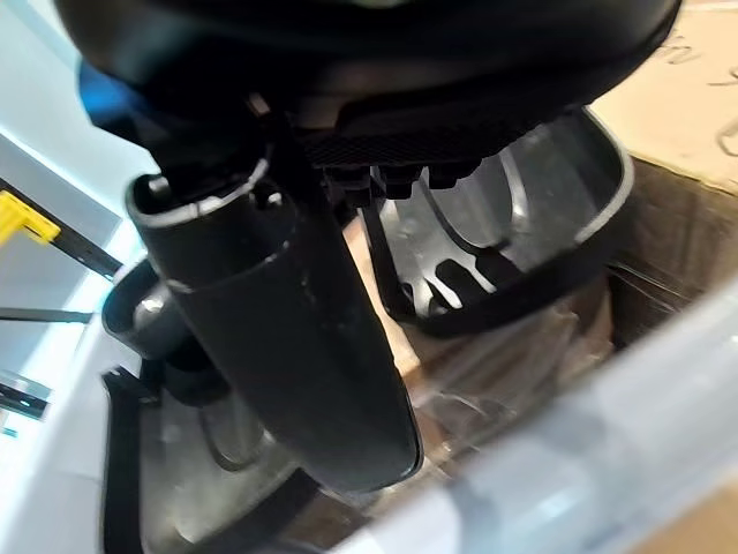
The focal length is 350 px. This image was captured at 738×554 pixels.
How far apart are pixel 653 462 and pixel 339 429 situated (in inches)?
3.40

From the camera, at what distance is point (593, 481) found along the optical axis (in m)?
0.097

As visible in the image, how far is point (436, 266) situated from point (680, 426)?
0.446 ft

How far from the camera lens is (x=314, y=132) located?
0.060 meters

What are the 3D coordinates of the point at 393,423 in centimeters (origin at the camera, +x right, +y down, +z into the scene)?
(0.6, 3.3, 8.6)

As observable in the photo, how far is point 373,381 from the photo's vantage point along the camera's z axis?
0.255 ft

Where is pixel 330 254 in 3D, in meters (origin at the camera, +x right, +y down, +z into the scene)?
(-0.007, -0.006, 0.064)

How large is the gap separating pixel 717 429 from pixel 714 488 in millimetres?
17

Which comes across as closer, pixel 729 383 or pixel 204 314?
pixel 204 314

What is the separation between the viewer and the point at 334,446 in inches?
3.23

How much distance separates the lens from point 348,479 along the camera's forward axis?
0.090 metres

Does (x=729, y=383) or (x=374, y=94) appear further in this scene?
(x=729, y=383)

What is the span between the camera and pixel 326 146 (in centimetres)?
6.3

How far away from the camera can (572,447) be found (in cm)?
10.2

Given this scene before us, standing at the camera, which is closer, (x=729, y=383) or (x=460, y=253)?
(x=729, y=383)

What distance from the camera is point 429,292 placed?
205 mm

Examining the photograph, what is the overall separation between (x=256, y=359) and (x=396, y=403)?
0.122 ft

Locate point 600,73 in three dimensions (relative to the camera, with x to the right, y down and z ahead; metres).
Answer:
(0.033, -0.031, 0.049)

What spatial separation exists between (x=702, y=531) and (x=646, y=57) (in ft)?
0.670

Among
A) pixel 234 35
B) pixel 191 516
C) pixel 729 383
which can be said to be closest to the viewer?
pixel 234 35

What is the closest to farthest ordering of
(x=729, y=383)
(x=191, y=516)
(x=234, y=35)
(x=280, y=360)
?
(x=234, y=35)
(x=280, y=360)
(x=729, y=383)
(x=191, y=516)

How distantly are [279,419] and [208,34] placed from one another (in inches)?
2.67

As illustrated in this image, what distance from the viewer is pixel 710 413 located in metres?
0.092
